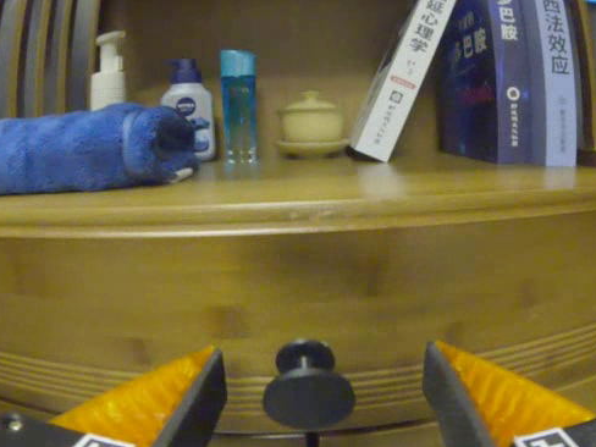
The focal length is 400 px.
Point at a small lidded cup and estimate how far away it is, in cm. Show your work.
Position in the image: (312, 122)
Edge pixels: (281, 124), (345, 124)
Size in the image = 345 − 281 = 64 px
Actual size ≈ 6.8 cm
Depth = focal length × actual size / size in the image = 400 × 6.8 / 64 = 42.5 cm
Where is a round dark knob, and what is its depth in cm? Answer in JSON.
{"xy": [308, 386], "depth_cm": 13.8}
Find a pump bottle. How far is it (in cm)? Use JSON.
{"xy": [108, 71], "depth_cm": 39.8}
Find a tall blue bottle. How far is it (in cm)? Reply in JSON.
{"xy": [238, 105], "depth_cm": 42.7}
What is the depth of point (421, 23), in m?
0.346
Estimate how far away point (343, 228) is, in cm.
16.7
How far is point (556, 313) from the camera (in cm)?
19.1
